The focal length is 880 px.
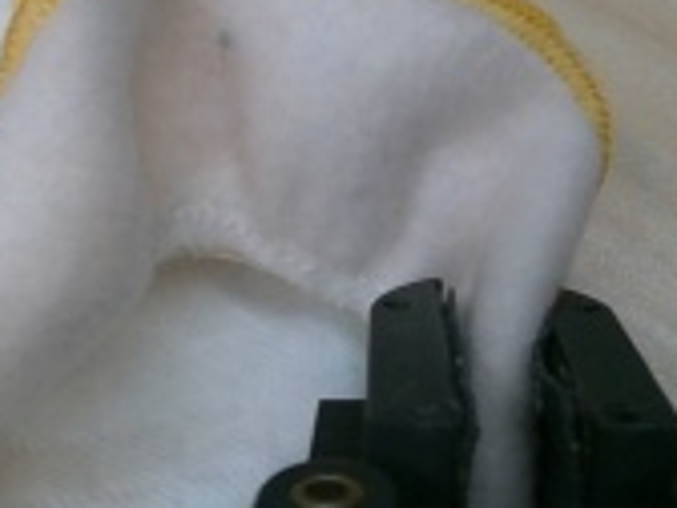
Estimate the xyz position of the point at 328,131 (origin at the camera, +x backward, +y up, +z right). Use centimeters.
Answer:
(-8.9, 1.2, -0.1)

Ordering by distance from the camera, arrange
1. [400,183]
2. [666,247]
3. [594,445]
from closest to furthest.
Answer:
[594,445] < [400,183] < [666,247]

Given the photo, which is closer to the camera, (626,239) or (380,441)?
(380,441)

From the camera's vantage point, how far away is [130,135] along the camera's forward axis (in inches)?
3.40

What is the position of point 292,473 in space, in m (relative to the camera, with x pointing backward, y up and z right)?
(-0.070, -0.018, -0.004)

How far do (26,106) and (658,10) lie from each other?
0.094 m

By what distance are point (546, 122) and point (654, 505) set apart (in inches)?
1.50

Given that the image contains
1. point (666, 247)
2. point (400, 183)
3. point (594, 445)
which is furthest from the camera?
point (666, 247)

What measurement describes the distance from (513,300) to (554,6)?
6.6 cm

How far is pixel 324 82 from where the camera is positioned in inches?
3.44

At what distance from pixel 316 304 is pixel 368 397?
2.6 cm

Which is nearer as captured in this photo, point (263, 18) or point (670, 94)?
point (263, 18)

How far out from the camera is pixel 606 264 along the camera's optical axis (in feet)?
0.387

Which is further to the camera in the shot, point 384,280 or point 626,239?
point 626,239

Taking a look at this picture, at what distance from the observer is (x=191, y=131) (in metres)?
0.093

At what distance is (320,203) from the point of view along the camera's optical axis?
9.4 centimetres

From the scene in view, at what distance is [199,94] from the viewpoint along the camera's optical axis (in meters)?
0.092

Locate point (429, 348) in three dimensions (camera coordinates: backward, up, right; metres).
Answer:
(-0.081, -0.009, 0.009)

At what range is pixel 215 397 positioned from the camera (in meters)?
0.098

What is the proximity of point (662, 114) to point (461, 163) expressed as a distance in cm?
5.0

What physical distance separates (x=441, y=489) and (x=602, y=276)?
56 millimetres

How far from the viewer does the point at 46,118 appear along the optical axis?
83mm

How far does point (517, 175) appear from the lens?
8.7cm
